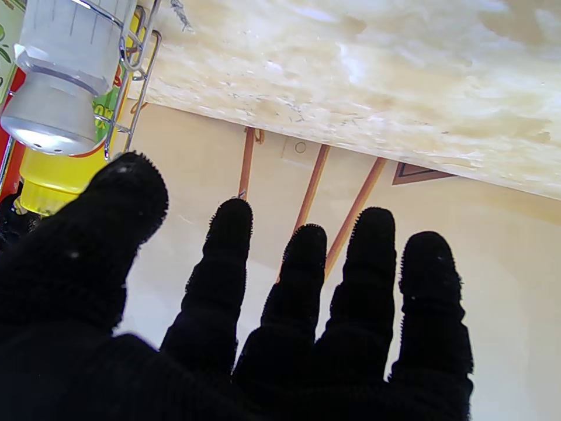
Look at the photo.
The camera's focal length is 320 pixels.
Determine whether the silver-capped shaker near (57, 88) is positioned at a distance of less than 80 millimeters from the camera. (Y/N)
N
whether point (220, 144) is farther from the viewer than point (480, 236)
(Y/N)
Y
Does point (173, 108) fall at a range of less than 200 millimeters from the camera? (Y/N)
N
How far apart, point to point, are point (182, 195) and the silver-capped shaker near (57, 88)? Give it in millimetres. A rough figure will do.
306 millimeters
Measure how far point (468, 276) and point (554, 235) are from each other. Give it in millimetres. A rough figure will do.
89 millimeters
